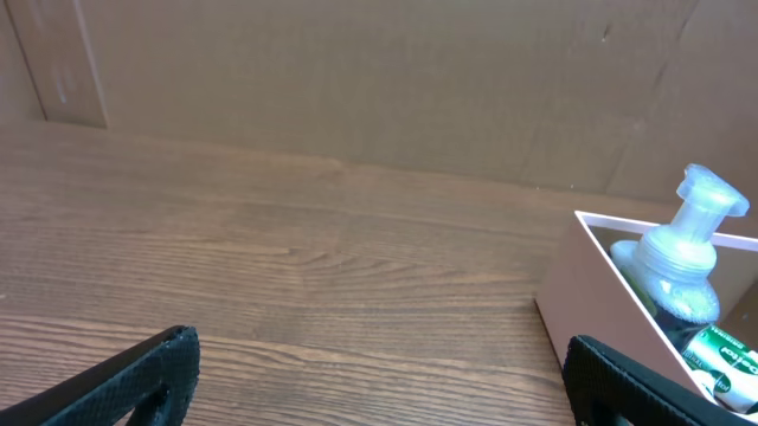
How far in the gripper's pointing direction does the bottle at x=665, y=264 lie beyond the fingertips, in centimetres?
13.9 centimetres or so.
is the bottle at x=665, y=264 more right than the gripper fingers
yes
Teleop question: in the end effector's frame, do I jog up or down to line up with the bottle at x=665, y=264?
You'd move down.
